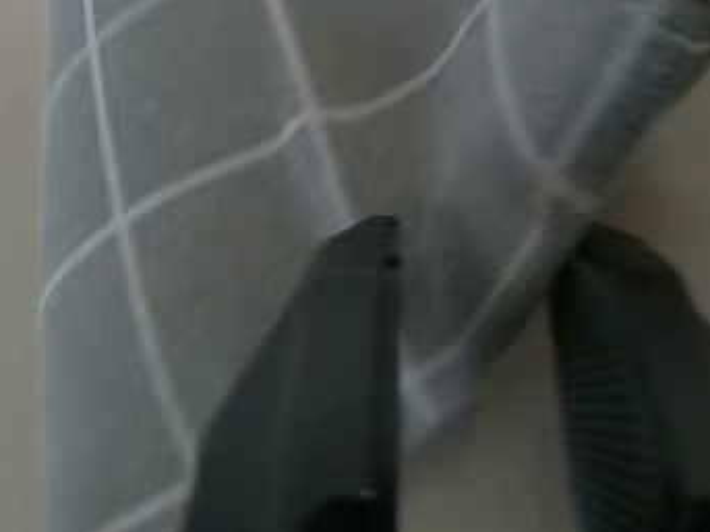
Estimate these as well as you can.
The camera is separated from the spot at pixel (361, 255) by 79 millimetres.
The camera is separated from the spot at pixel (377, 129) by 117 millimetres.
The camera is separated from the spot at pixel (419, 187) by 105 millimetres.
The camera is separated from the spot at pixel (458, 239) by 89 millimetres.
